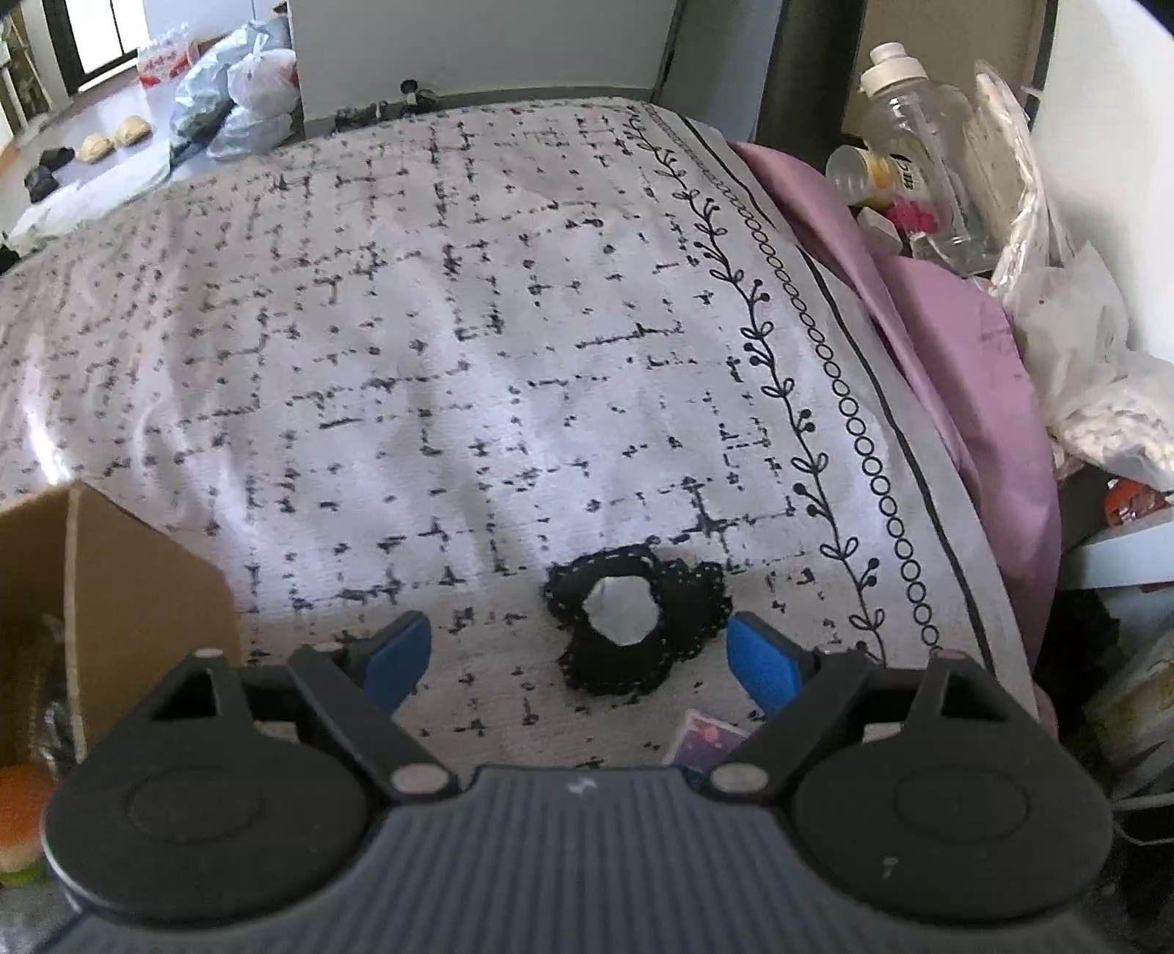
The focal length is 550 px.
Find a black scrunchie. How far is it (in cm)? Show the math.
Location: (638, 621)
Endpoints: (571, 635), (726, 596)
Size in pixels = √((726 - 571)² + (635 - 596)²) = 160 px
Real size ≈ 6.0 cm
Depth = focal length × real size / size in pixels = 550 × 6.0 / 160 = 20.6 cm
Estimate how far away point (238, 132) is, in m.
0.921
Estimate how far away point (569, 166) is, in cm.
30.9
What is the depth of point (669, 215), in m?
0.288
